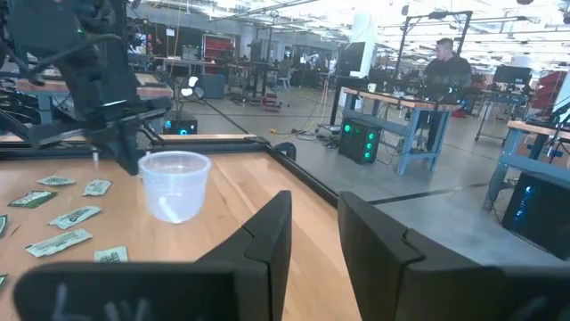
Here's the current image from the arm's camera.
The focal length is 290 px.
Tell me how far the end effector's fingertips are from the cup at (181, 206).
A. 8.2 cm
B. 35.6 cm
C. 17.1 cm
B
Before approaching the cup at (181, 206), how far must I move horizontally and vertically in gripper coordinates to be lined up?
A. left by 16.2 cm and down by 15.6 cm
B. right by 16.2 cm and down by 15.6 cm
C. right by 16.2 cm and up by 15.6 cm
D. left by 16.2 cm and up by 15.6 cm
A
